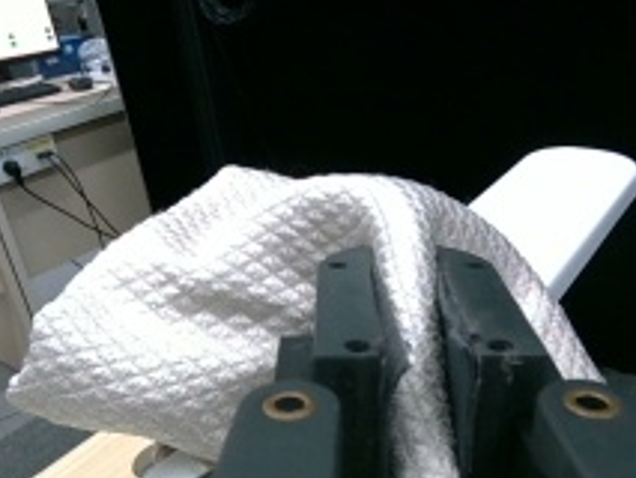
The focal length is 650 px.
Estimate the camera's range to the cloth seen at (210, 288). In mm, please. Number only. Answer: 129
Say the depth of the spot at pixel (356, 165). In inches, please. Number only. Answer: 58.0
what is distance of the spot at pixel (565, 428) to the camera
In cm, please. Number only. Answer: 6.4
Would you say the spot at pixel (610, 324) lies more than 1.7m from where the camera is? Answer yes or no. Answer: No
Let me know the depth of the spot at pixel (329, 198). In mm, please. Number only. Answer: 120
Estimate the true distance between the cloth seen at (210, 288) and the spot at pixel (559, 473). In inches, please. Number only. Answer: 3.2
